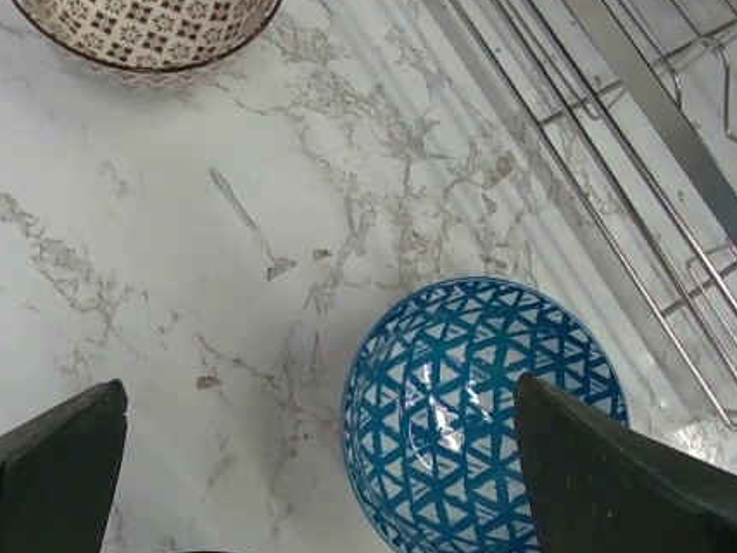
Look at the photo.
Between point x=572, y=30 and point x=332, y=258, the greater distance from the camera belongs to point x=572, y=30.
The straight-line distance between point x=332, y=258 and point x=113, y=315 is 103 mm.
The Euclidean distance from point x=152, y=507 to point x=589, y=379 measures 188 mm.
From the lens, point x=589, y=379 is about 281 mm away.
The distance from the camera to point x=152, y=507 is 271 mm.
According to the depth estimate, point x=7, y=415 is 267 mm from the camera.
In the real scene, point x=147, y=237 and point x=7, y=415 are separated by 96 mm, point to point.
